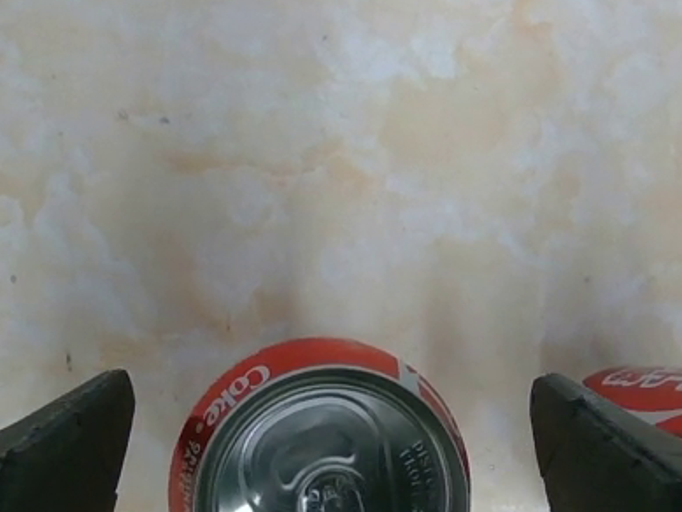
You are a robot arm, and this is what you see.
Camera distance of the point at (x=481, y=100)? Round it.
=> about 27 centimetres
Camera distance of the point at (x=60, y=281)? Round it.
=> about 24 centimetres
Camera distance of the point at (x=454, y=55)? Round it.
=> about 27 centimetres
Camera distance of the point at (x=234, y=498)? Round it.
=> about 13 centimetres
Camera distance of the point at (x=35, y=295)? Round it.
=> about 23 centimetres
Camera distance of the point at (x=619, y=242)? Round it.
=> about 27 centimetres
